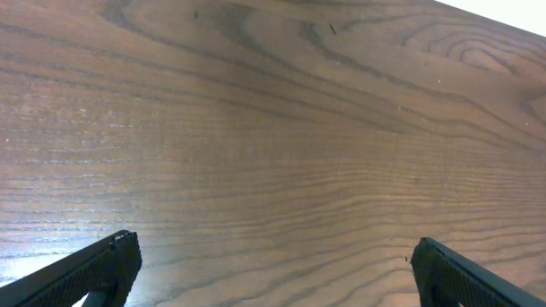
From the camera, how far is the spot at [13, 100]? It's roughly 0.211 meters from the lens.
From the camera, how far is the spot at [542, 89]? It's roughly 0.401 meters from the lens.
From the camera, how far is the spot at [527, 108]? It's roughly 0.391 meters from the lens.
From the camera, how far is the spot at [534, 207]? It's roughly 0.392 meters from the lens.
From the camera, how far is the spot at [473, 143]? It's roughly 0.358 meters from the lens.
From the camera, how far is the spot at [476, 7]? It's roughly 0.353 meters from the lens.
